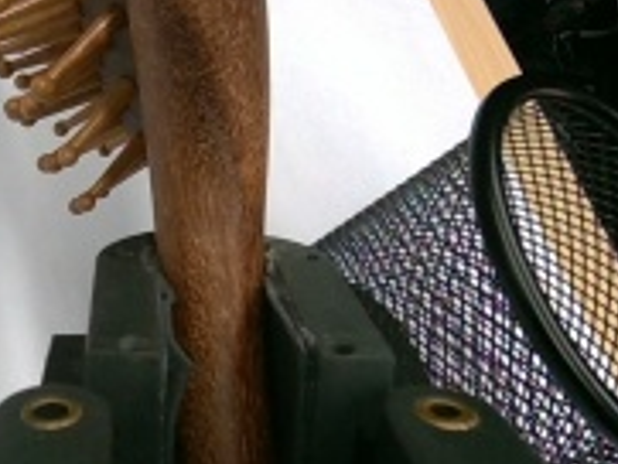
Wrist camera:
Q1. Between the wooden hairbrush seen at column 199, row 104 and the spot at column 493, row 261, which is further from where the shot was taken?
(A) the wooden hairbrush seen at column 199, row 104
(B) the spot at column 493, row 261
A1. (B)

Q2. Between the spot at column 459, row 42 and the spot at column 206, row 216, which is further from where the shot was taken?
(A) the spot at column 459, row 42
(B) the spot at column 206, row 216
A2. (A)

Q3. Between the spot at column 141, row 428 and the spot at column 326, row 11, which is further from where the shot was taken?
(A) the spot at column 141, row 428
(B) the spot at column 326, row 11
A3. (B)

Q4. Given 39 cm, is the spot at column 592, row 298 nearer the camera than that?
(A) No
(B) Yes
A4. (B)

